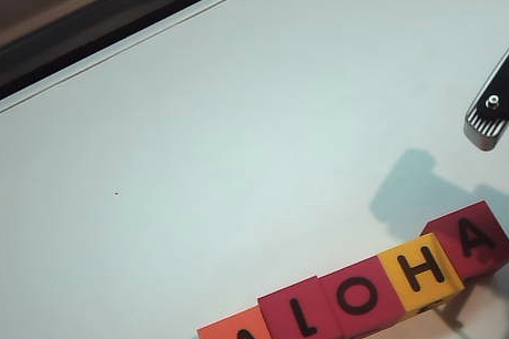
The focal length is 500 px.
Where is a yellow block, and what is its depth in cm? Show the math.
Location: (424, 278)
Edges: (406, 242), (437, 303)
Span in the image = sqrt((437 - 406)^2 + (303 - 242)^2) = 68 px
Actual span: about 5.2 cm
Distance from the camera = focal length * actual span / span in the image = 500 * 5.2 / 68 = 38.2 cm
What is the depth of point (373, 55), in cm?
52.7
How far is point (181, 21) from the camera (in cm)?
55.6
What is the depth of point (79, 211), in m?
0.477
